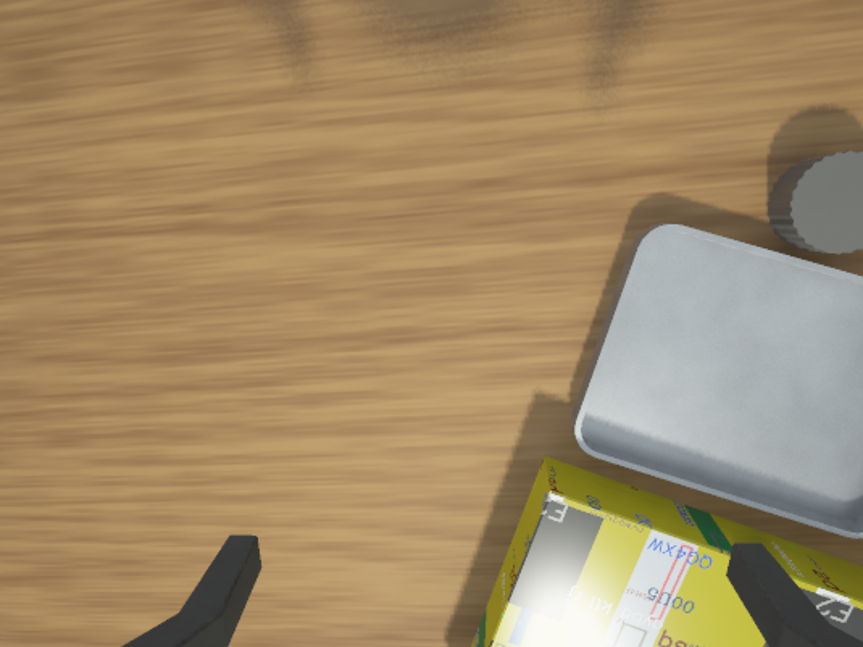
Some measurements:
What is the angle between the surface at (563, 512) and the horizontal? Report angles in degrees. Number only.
0
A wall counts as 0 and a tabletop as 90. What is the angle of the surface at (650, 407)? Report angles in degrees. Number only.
90
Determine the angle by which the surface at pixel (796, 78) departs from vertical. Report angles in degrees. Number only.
90
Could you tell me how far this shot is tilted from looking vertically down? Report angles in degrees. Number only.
14
